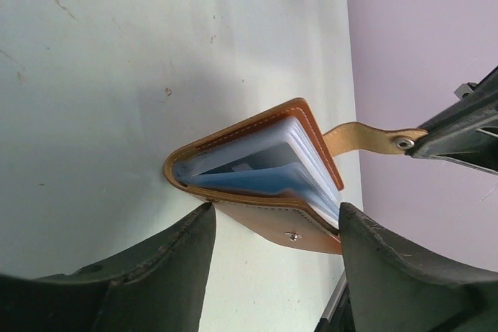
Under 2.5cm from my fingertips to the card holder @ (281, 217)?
Yes
